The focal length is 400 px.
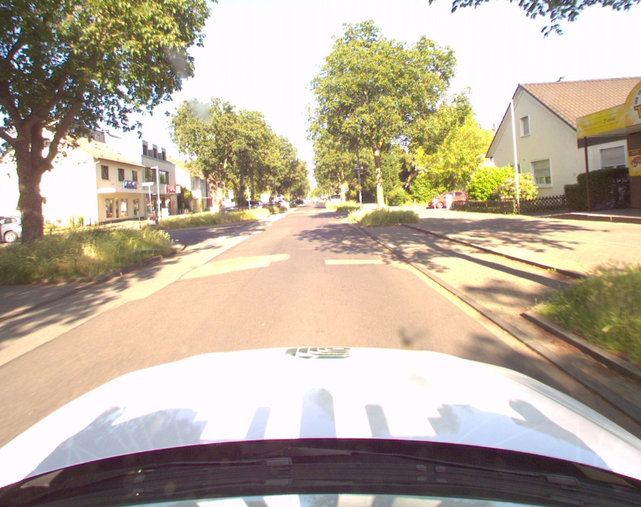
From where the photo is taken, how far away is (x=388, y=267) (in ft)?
28.8

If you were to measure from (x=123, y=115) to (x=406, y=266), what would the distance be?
11133 millimetres

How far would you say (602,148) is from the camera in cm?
1648

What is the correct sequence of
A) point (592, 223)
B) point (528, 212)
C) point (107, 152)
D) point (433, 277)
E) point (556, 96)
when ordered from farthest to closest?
point (107, 152) > point (556, 96) > point (528, 212) > point (592, 223) > point (433, 277)

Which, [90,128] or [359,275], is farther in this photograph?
[90,128]

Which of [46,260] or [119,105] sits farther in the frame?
[119,105]

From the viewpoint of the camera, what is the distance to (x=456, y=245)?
11.2 m

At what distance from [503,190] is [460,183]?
22030 millimetres

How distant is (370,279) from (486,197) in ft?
59.0

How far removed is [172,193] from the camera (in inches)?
2243

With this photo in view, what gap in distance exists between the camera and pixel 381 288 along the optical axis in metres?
6.81

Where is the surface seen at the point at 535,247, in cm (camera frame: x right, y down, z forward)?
(491, -18, 929)

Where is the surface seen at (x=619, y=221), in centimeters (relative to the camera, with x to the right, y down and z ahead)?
(893, -97, 1203)

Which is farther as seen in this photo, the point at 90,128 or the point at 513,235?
the point at 90,128

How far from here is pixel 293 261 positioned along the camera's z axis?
32.6 feet

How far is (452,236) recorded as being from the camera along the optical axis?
41.5 ft

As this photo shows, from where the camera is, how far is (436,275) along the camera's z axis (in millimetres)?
7655

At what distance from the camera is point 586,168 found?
693 inches

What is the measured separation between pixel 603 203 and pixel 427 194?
88.1 feet

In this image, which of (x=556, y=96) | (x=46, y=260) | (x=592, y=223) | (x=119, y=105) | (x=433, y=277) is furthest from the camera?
(x=556, y=96)

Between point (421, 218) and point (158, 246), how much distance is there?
13568 millimetres

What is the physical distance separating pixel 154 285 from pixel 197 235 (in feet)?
41.7

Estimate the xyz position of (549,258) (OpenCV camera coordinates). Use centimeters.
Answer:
(447, 6, 796)
